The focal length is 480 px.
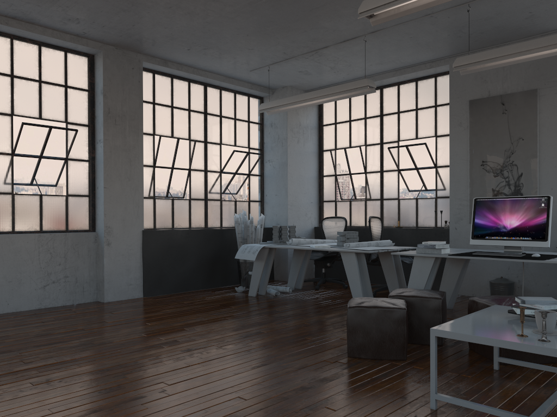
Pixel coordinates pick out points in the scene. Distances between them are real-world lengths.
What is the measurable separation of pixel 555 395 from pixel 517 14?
14.1ft

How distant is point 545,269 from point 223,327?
3.96m

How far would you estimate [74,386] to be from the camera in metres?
3.04

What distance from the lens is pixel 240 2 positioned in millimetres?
4917

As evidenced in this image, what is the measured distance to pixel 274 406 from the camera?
8.83ft

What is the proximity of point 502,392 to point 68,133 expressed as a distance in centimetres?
520

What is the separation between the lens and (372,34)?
574 cm

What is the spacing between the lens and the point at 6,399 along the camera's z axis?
281cm

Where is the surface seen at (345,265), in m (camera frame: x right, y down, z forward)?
(0.75, 0.49, 5.45)

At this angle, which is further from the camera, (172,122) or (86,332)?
(172,122)

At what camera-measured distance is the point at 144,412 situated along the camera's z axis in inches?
103

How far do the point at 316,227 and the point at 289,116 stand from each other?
1.97m

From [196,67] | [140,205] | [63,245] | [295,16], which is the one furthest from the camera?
[196,67]

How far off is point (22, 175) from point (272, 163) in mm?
3889

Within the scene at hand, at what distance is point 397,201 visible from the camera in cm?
755

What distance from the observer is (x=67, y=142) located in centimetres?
581

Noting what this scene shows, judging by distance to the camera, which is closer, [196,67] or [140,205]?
[140,205]

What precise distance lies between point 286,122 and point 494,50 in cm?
388

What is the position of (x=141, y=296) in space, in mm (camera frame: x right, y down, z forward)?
(-1835, 1001, 6442)

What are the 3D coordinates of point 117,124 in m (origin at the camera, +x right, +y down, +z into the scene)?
(-2.07, -1.25, 6.19)

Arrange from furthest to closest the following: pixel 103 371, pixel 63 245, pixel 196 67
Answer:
pixel 196 67, pixel 63 245, pixel 103 371

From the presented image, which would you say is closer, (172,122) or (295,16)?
(295,16)

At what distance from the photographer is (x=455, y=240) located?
6.60m
